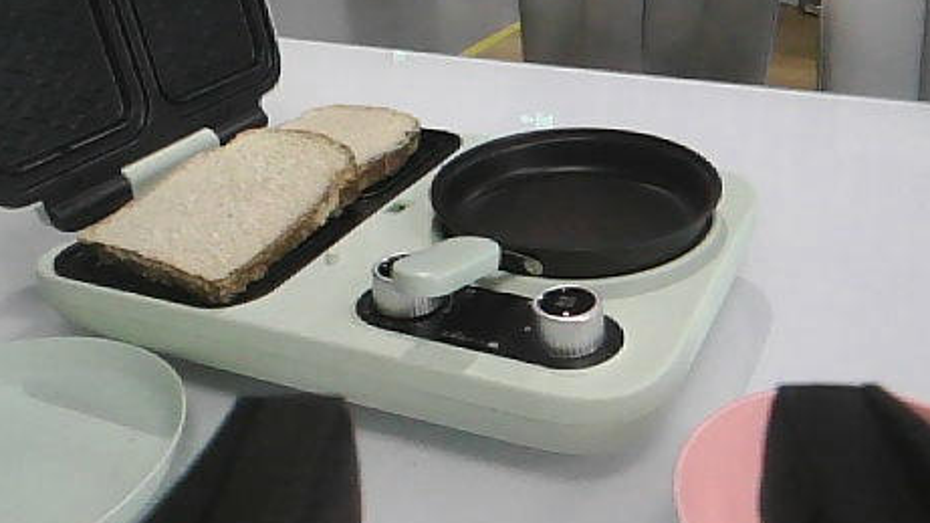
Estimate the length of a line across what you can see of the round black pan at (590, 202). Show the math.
Real size ≈ 15.6 cm
Opposite edges: (432, 202), (717, 202)
Size in pixels = 717 - 432 = 285 px
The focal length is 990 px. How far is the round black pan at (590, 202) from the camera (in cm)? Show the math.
Distance from the camera = focal length * real size / size in pixels = 990 * 15.6 / 285 = 54.2 cm
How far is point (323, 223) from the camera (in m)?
0.566
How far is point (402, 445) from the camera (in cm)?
47.8
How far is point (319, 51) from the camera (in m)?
1.101
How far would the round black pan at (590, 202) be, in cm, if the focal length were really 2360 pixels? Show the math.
Distance from the camera = focal length * real size / size in pixels = 2360 * 15.6 / 285 = 129.2 cm
